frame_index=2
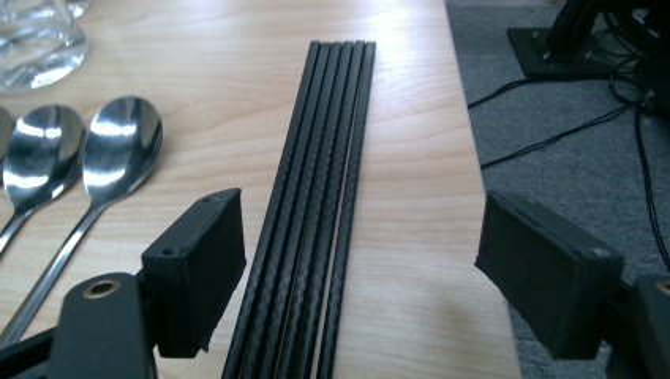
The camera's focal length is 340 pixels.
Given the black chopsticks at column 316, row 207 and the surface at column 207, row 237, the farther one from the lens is the black chopsticks at column 316, row 207.
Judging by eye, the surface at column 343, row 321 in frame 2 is 116mm from the camera.
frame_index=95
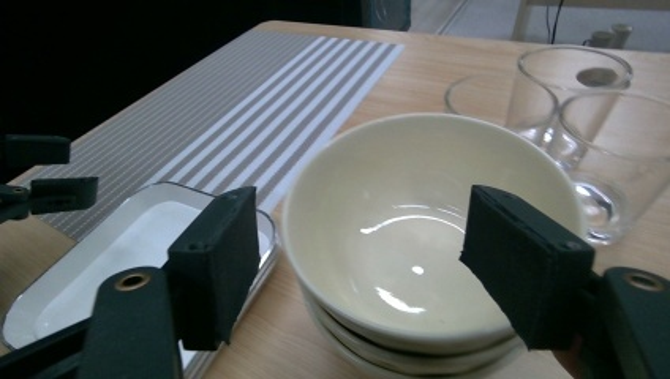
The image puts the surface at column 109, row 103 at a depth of 955mm.
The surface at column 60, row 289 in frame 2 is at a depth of 130mm.
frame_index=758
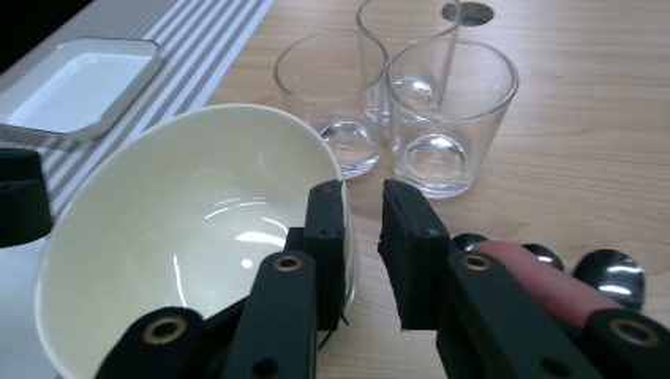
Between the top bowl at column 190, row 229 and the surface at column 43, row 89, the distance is 366mm.
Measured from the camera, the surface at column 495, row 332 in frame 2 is 111mm away.
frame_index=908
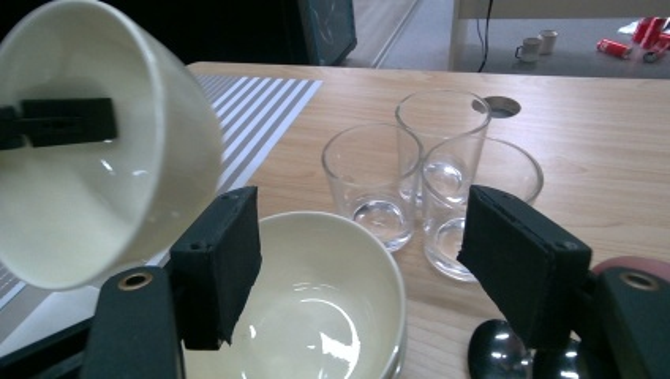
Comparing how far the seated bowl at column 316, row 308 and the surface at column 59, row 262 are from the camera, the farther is the seated bowl at column 316, row 308.
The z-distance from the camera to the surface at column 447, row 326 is 236mm.
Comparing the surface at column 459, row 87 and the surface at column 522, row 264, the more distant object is the surface at column 459, row 87.
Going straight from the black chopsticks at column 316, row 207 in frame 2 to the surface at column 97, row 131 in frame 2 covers 103mm.
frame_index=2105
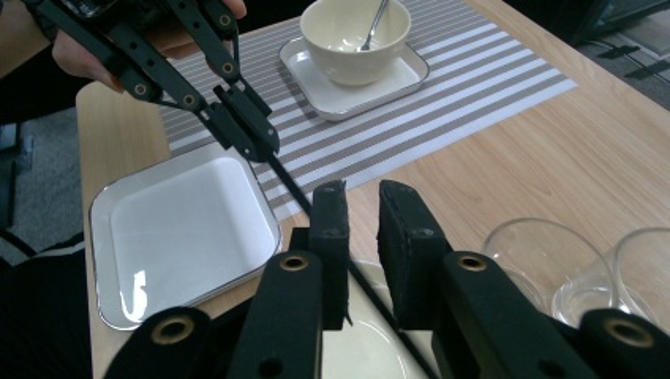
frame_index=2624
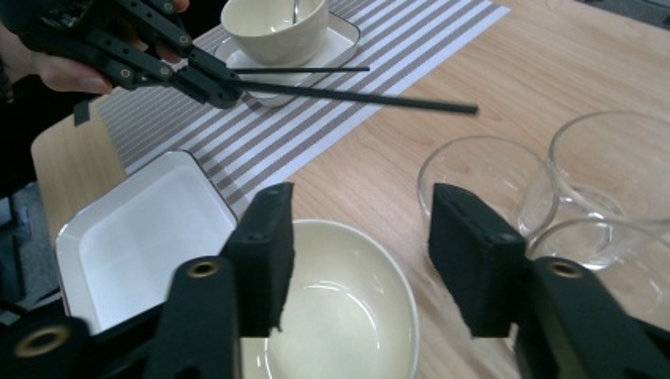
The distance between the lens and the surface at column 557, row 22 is 364mm.
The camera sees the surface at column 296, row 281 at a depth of 223mm.
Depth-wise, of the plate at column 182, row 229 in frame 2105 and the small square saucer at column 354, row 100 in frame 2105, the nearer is the plate.
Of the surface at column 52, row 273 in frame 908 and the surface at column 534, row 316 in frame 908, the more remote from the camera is the surface at column 52, row 273 in frame 908.
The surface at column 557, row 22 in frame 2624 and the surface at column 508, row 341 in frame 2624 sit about 337mm from each other.
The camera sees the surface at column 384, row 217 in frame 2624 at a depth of 286mm.
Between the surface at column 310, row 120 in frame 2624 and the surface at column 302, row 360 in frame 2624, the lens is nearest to the surface at column 302, row 360 in frame 2624.
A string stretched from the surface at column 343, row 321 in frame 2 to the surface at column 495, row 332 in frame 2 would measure 49mm.
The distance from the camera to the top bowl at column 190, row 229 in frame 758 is 184mm.
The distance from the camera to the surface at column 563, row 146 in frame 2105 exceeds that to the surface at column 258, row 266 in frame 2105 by 63mm.
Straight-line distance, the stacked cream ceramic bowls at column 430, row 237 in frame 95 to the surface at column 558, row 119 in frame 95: 110mm.
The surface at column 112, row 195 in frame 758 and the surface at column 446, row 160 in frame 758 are 181mm apart.
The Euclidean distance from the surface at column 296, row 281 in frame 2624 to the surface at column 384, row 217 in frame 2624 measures 99mm.
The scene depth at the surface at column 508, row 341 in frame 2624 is 220mm.
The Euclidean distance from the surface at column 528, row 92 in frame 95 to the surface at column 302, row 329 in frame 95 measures 235mm.
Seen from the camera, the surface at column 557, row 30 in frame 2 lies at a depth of 1220mm.
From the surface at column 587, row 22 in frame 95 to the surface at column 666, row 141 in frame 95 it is 2265mm.
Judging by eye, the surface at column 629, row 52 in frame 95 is 421mm from the camera.
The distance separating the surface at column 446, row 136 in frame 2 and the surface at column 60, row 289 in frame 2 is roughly 173mm.
